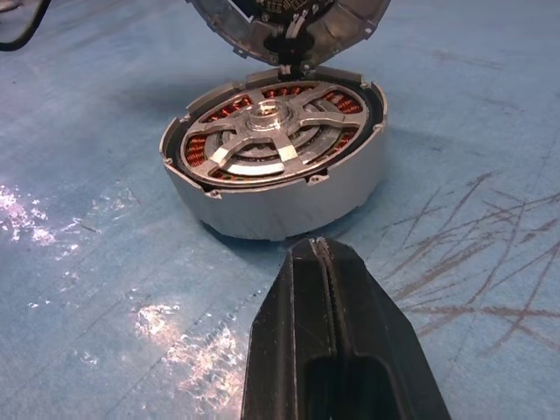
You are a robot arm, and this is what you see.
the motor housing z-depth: 0.123 m
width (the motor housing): 0.091 m
